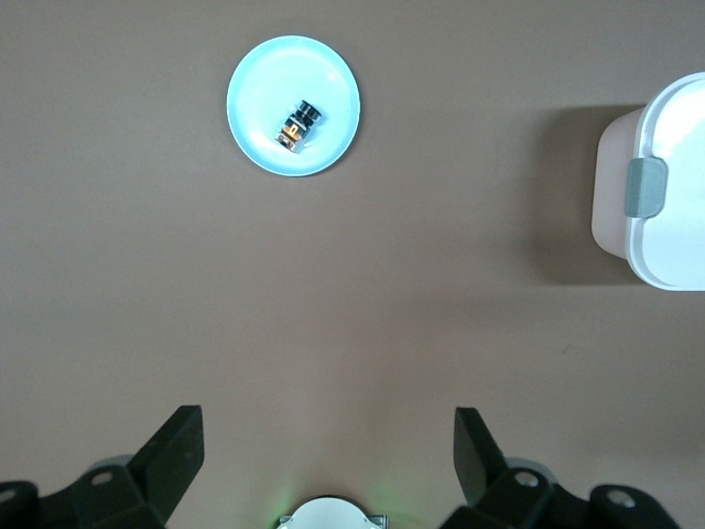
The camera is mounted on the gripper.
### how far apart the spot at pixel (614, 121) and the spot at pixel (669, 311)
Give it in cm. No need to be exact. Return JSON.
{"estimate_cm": 31}

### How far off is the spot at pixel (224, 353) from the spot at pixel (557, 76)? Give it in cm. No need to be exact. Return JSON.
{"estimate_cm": 64}

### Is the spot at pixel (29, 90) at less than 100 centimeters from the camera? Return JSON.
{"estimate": true}

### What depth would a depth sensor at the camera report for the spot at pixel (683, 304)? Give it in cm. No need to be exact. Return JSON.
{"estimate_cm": 65}

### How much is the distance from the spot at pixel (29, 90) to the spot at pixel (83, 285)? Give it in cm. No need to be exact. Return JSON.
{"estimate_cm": 29}

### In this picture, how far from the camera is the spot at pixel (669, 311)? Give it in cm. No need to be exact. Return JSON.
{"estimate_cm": 65}

